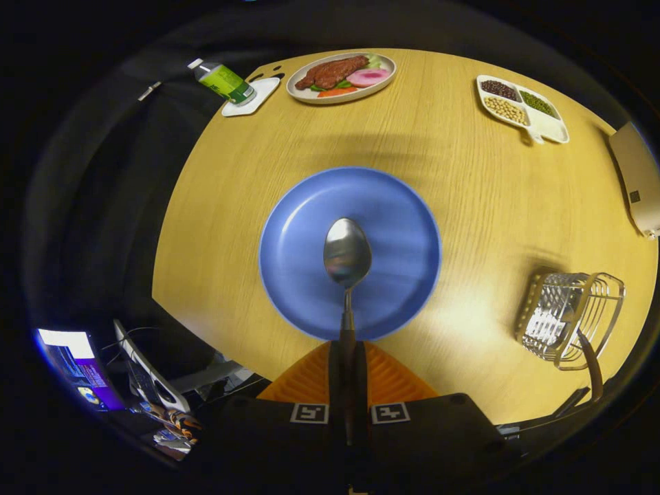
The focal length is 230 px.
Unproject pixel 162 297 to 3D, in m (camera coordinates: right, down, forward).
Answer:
(-0.386, 0.122, 0.398)

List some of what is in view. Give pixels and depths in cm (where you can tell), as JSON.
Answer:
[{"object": "metal spoon", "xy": [348, 258]}, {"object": "dark handle", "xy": [590, 364]}, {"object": "green bottle", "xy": [225, 82]}, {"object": "round blue plate", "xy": [296, 226], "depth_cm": 27.6}, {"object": "tan box", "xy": [640, 178]}, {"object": "wire cutlery holder", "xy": [564, 316]}]

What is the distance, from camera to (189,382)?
789 mm

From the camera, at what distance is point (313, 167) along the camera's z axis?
0.293 m

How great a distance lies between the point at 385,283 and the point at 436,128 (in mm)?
244

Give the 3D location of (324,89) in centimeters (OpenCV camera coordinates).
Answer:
(-1.8, -32.1, 30.4)

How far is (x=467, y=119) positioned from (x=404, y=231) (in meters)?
0.219

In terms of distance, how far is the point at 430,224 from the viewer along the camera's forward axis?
0.209 m

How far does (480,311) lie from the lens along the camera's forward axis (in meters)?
0.197

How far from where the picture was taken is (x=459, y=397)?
0.180 feet

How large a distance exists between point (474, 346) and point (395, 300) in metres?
0.115

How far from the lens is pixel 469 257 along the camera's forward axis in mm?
210

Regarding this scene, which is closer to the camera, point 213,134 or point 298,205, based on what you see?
point 298,205

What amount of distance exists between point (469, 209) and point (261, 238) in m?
0.248

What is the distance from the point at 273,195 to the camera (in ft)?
1.015

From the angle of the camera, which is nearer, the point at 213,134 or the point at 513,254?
the point at 513,254

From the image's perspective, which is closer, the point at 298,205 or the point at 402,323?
the point at 402,323

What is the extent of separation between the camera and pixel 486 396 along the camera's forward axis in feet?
0.556
